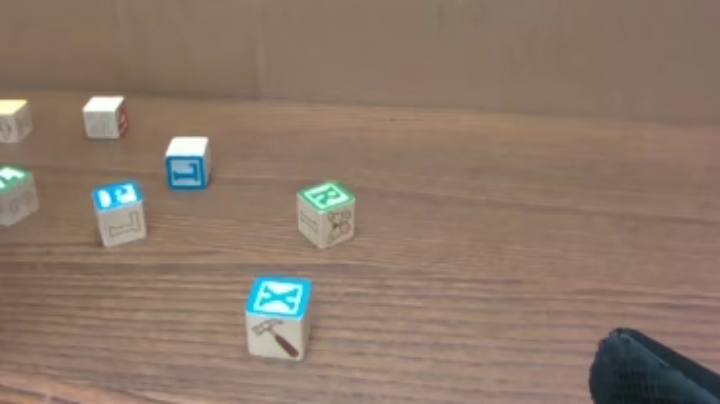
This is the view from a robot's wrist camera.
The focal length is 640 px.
[request] Width of the blue-faced cube at (278, 307) please. Measure in centimetres.
[reply] 3
[request] Estimate depth: the cream cube at (8, 116). Measure in centimetres.
[reply] 56
[request] distance camera the blue-faced cube at (278, 307)
Measure in centimetres.
[reply] 33
[request] How far away from the viewer does the green-faced cube at (8, 200) sit (centimetres)?
[reply] 45
